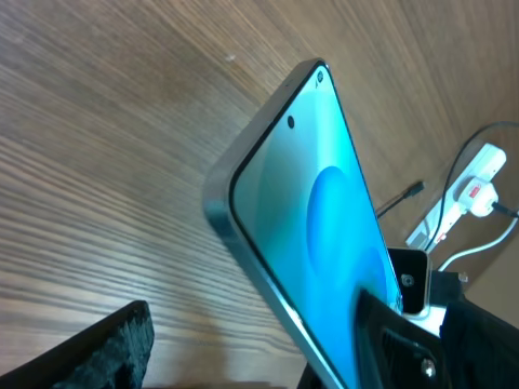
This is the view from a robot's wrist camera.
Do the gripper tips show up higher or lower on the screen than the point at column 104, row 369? higher
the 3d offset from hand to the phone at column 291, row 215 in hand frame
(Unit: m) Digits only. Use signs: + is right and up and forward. (-0.001, 0.028, 0.008)
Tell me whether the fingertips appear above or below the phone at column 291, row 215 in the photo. below
